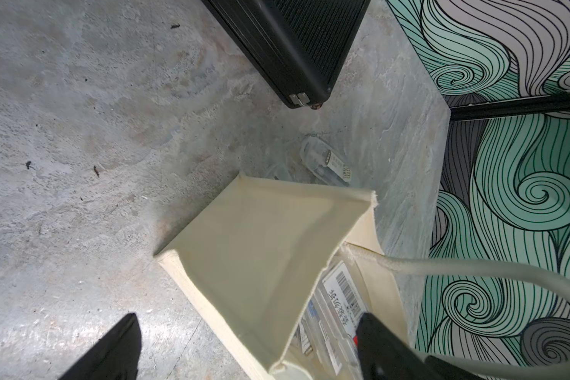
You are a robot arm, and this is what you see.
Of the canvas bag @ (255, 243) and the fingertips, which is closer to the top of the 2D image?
the canvas bag @ (255, 243)
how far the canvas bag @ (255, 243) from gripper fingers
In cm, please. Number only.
10.6
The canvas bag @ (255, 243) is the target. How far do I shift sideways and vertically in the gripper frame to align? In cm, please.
0.6 to the right, 4.7 down
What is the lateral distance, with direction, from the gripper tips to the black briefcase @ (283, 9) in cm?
3.3 to the right
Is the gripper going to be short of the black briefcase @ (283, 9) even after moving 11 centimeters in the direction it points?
yes
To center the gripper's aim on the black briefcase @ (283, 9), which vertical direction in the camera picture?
up
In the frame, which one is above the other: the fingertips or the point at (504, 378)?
the fingertips
